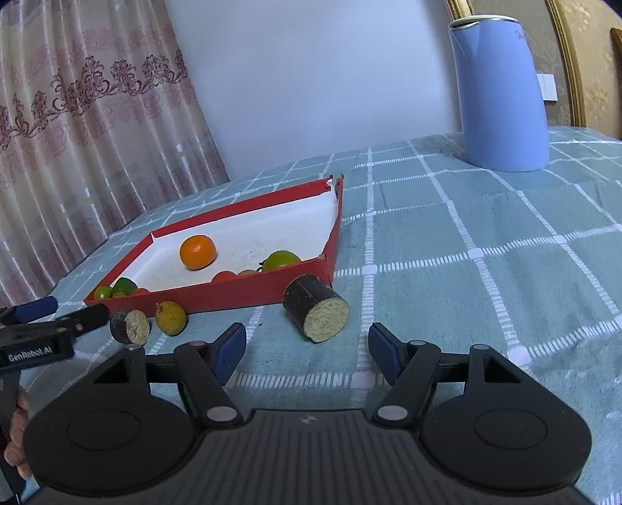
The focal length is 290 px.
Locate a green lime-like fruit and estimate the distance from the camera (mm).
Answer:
(125,286), 299 mm

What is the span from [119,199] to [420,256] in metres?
1.22

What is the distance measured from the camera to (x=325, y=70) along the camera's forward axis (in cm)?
94.7

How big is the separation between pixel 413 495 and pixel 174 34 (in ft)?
5.62

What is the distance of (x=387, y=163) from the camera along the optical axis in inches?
18.60

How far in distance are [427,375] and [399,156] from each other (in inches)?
19.33

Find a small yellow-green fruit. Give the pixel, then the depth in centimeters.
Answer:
[171, 317], 22.7 centimeters

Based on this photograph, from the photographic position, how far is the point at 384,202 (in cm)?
33.8

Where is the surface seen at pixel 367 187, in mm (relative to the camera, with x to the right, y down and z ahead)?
(84, -100, 394)

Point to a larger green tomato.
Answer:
(281, 259)

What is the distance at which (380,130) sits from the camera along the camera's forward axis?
1008 millimetres

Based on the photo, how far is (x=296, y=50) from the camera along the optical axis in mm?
939

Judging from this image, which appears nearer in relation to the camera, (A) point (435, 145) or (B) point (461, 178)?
(B) point (461, 178)

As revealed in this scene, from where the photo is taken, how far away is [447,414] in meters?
0.05

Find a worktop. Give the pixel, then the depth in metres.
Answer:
[486, 241], 0.214 metres

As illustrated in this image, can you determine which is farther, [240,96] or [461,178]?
[240,96]

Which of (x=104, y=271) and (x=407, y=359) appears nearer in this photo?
(x=407, y=359)

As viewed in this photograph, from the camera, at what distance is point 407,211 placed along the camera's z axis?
301 mm

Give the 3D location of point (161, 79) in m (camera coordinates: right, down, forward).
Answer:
(-0.709, -0.872, 1.080)

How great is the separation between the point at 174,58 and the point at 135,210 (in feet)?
2.71

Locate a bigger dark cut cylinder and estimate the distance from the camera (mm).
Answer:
(316, 313), 173 mm

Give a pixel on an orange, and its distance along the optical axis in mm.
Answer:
[197, 251], 315 mm

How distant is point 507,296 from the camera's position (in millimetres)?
159
